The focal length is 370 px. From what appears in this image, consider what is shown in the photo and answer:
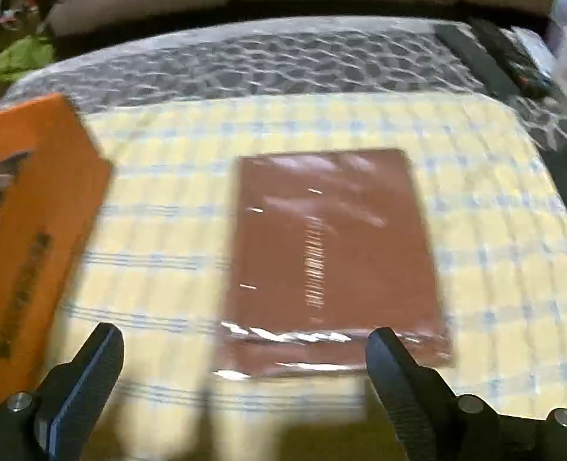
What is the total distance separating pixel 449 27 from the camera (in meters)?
0.412

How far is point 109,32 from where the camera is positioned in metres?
0.879

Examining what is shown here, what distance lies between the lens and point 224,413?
0.185 m

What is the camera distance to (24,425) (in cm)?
5.8

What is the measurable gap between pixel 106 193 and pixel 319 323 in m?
0.216

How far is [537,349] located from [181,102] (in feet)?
1.273

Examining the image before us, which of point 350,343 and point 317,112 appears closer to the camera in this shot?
point 350,343

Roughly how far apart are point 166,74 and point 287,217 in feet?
0.929

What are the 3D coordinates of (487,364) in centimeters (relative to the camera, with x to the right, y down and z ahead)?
(12.5, 7.9, 18.4)

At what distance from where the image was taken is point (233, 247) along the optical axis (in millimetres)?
247

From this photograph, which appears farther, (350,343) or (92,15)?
(92,15)

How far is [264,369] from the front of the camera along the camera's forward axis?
196mm

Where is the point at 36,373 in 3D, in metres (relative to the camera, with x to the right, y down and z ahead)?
(-0.165, 0.099, 0.192)

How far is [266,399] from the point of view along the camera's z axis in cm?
18.8

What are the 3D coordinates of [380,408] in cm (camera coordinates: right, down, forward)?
(5.5, 9.7, 18.0)

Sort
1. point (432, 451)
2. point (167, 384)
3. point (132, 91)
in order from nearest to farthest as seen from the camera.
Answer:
1. point (432, 451)
2. point (167, 384)
3. point (132, 91)

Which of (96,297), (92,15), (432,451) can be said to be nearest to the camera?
(432,451)

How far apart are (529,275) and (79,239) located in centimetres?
33.6

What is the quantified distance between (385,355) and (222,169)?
0.229m

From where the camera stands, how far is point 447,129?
0.987 feet

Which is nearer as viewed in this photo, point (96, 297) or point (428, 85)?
point (96, 297)

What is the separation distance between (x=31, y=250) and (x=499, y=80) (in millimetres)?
471

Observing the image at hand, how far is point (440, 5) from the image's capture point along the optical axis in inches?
29.93
